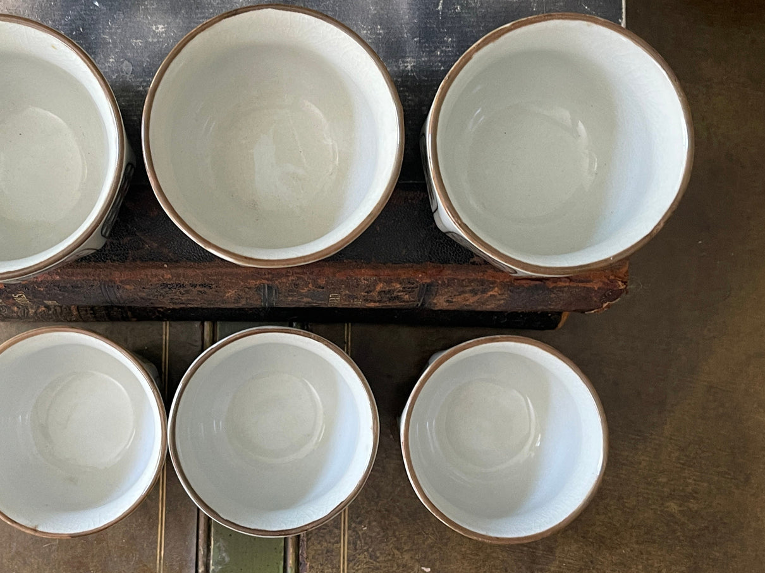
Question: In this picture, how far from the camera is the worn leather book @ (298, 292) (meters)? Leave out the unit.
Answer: 0.240

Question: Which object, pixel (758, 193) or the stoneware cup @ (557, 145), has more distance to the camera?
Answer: pixel (758, 193)

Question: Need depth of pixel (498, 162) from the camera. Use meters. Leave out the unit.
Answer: 0.238

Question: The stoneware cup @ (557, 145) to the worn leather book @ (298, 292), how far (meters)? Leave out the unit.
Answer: 0.096

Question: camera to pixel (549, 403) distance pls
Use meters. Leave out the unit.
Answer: 0.267

